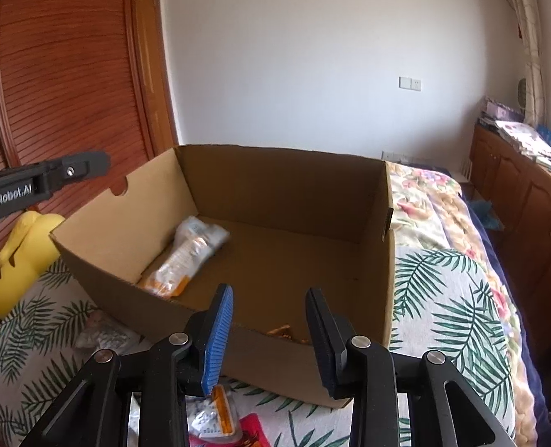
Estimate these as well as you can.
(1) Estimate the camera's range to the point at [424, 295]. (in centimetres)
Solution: Its depth is about 25.9 centimetres.
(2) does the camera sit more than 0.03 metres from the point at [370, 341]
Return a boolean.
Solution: true
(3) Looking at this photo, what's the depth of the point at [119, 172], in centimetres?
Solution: The point at [119, 172] sits about 97.3 centimetres away.
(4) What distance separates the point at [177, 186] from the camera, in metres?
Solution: Estimated at 0.369 metres.
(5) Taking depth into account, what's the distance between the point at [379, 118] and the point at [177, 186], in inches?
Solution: About 69.6 inches apart.
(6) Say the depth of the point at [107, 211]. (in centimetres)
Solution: Somewhere near 25.9 centimetres.
